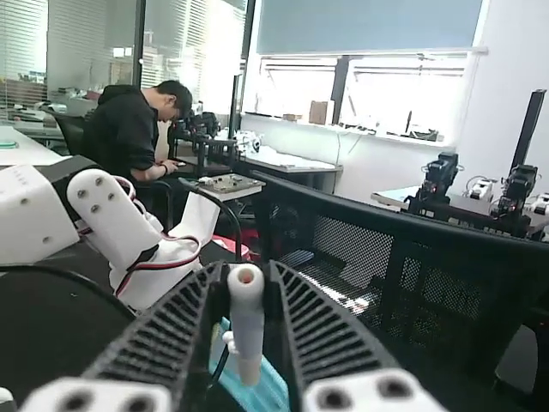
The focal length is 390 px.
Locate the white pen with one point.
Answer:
[246, 330]

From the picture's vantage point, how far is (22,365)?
427 millimetres

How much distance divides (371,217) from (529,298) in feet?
0.718

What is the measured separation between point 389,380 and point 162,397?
0.145ft

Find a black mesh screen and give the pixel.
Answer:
(386,258)

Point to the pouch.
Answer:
(258, 389)

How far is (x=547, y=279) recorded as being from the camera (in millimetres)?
467

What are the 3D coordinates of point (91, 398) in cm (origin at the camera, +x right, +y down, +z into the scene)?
(-3.3, 3.6, 7.2)

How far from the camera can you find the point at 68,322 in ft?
1.675

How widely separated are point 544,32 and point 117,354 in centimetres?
247.9

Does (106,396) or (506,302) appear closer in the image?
(106,396)

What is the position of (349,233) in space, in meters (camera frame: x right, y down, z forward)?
(0.126, 0.049, 0.613)

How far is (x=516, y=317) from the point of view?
501 mm

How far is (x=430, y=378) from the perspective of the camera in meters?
0.491

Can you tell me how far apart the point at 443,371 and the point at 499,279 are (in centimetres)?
14.0

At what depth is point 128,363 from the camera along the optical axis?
0.083 m

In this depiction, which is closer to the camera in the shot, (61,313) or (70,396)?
(70,396)

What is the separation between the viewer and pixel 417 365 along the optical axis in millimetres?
516

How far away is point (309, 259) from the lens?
2.224 ft
